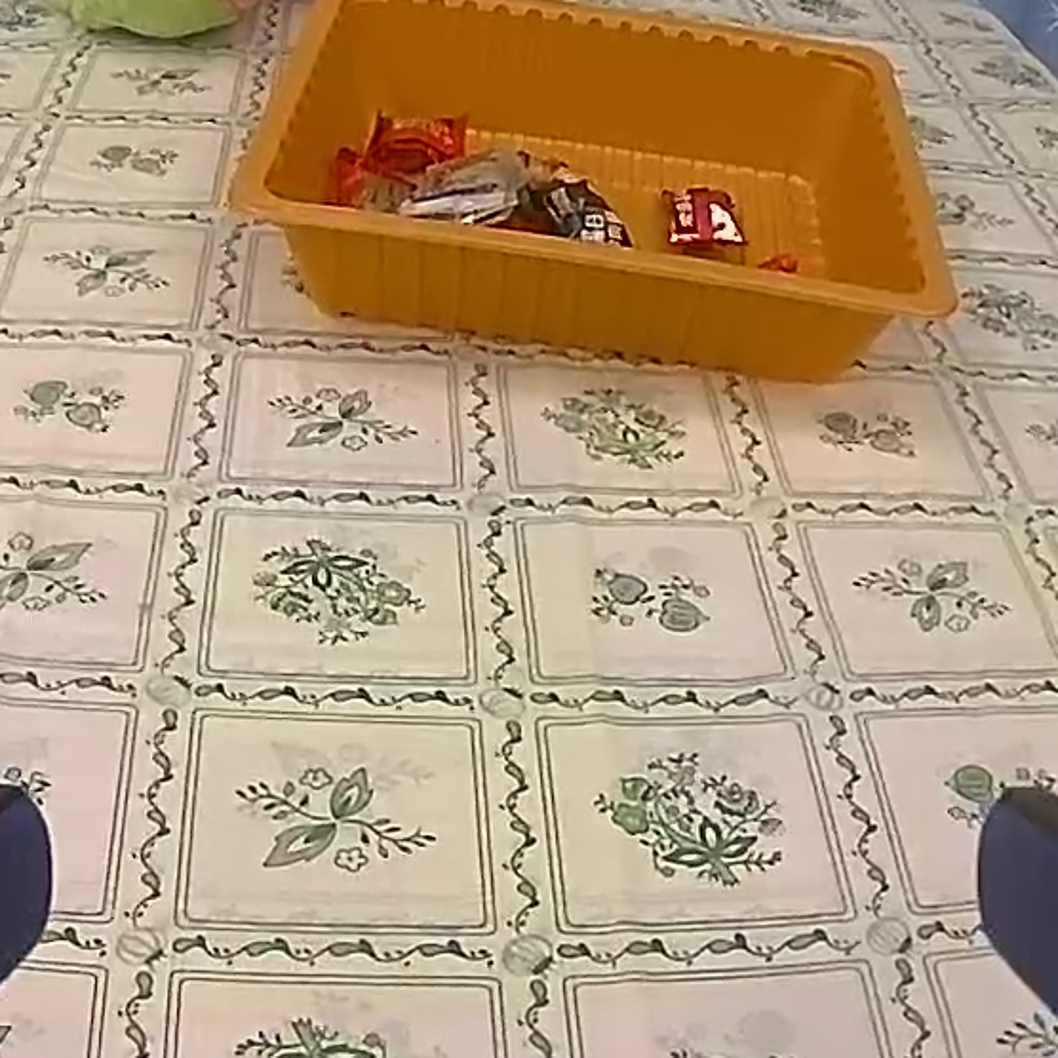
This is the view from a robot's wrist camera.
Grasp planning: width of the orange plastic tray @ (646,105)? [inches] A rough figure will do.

11 inches

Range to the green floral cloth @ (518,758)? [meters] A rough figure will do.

0.41 meters

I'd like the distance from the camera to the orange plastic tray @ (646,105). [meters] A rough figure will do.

0.66 meters

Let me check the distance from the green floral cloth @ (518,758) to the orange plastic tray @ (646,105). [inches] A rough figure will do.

14 inches

